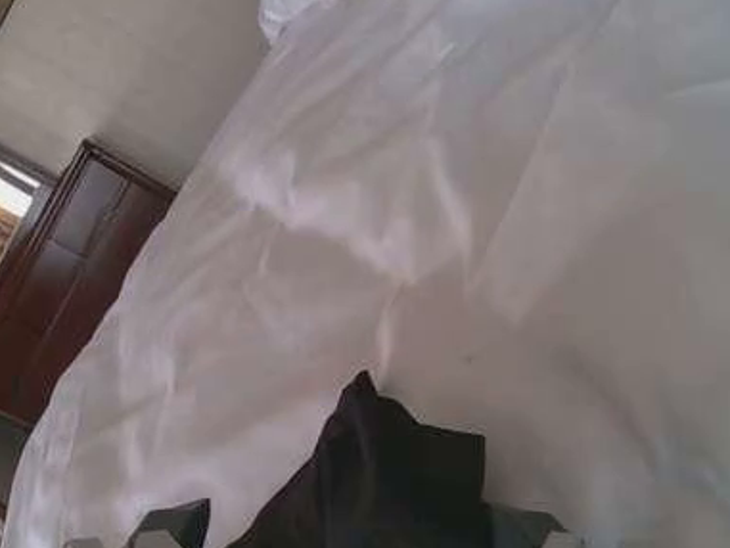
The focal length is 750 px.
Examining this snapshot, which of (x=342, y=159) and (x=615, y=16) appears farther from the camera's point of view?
(x=342, y=159)

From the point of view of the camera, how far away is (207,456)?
472 mm

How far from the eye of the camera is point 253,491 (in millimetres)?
409

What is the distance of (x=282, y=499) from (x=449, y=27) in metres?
0.317

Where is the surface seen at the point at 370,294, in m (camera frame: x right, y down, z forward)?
(0.003, 0.012, 0.424)

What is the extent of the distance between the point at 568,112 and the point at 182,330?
0.490 m

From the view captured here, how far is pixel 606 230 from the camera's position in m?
0.252

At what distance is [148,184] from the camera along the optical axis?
293.0 centimetres

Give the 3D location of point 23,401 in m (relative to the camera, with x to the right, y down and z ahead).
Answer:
(-1.393, 0.518, 2.942)

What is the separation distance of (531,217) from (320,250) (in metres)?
0.237

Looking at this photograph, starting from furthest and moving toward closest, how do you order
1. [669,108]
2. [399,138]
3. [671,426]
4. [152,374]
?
1. [152,374]
2. [399,138]
3. [669,108]
4. [671,426]

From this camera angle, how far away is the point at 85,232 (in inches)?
114.09

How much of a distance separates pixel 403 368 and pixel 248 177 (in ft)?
1.696

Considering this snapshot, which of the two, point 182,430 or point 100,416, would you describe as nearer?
point 182,430

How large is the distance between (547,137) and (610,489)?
165 mm

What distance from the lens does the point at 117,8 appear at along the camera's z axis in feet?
10.553

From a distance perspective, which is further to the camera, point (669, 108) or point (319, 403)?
point (319, 403)

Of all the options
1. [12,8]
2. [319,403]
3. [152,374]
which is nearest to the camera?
[319,403]

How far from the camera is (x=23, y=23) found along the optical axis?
3.122m

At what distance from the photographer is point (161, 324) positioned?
0.831 m

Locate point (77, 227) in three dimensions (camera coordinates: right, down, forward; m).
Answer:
(-1.120, -0.182, 2.887)

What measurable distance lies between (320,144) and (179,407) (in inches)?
9.38

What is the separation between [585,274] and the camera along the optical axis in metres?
0.254
